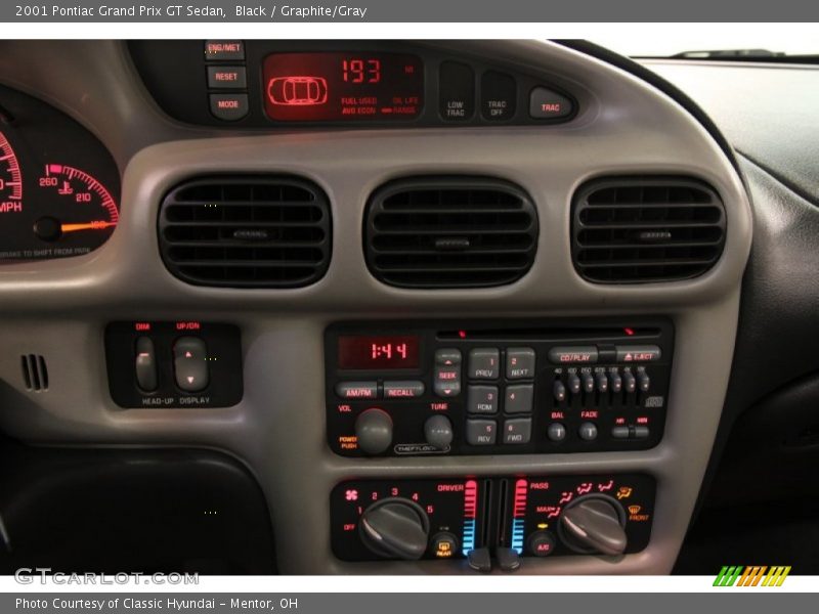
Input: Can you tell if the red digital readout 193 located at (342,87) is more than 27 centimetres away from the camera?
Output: yep
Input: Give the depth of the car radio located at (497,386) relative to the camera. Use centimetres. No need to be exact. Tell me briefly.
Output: The depth is 62 centimetres.
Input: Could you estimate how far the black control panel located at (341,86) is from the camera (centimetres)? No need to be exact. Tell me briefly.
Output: I'd estimate 60 centimetres.
